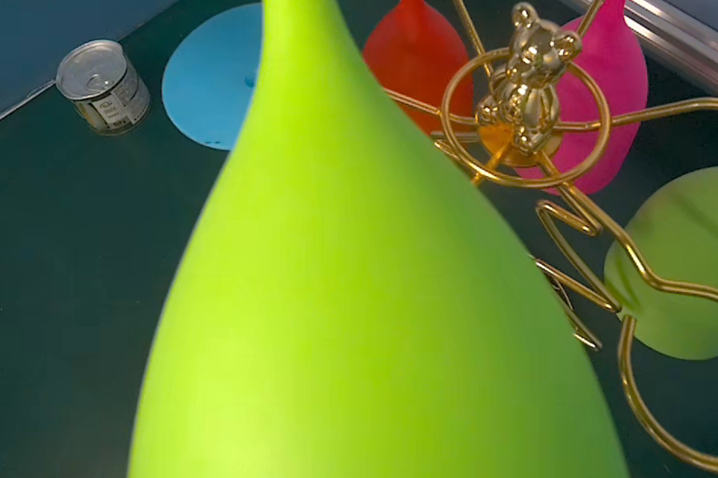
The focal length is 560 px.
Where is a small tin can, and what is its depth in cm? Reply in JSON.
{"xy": [97, 78], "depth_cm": 58.4}
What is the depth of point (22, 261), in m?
0.553
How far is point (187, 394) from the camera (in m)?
0.064
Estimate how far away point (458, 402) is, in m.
0.060
